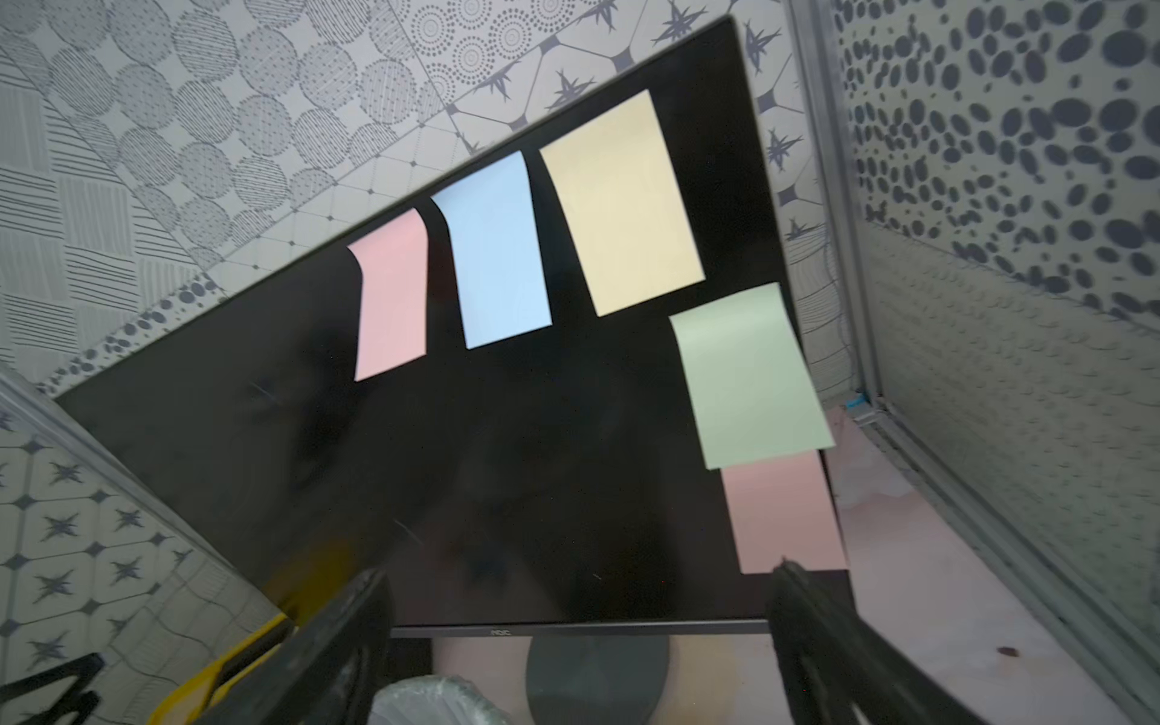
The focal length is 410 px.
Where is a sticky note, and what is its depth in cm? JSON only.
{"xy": [609, 167], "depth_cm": 17.8}
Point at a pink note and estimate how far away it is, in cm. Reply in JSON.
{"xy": [393, 250], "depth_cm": 22.2}
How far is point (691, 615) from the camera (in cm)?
32.4
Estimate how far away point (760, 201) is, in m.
0.174
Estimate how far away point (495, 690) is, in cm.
55.8
